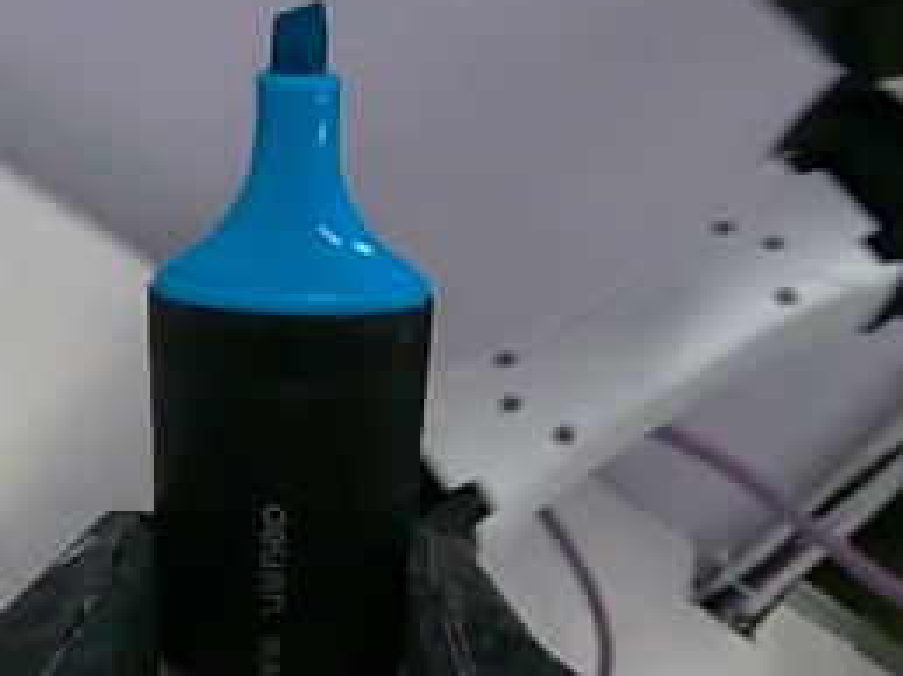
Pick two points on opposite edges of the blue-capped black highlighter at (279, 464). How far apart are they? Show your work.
Physical size ≈ 2.6 cm
Edge pixels: (155, 464), (418, 464)
Apparent size = 418 - 155 = 263 px
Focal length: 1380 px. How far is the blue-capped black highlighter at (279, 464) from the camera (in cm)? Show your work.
Distance from the camera = focal length × physical size / apparent size = 1380 × 2.6 / 263 = 13.6 cm
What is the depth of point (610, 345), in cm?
48.9
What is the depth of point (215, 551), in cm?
13.4
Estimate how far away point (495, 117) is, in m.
0.720
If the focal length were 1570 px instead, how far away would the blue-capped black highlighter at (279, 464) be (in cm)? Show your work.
Distance from the camera = focal length × physical size / apparent size = 1570 × 2.6 / 263 = 15.5 cm
